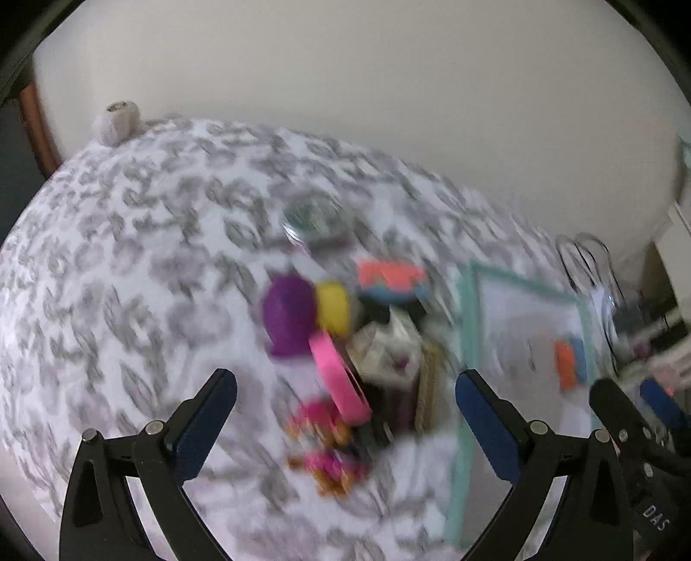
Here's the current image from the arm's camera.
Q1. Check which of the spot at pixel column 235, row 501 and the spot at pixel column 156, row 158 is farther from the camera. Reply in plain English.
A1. When the spot at pixel column 235, row 501 and the spot at pixel column 156, row 158 are compared by camera distance, the farther is the spot at pixel column 156, row 158.

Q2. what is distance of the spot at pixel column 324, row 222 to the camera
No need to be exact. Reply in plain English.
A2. Along the camera's viewing axis, the spot at pixel column 324, row 222 is 259 mm out.

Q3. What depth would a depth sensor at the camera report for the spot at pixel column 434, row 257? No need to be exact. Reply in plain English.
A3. The spot at pixel column 434, row 257 appears at a camera distance of 294 mm.

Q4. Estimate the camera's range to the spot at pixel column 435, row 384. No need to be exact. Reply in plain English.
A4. The spot at pixel column 435, row 384 appears at a camera distance of 208 mm.

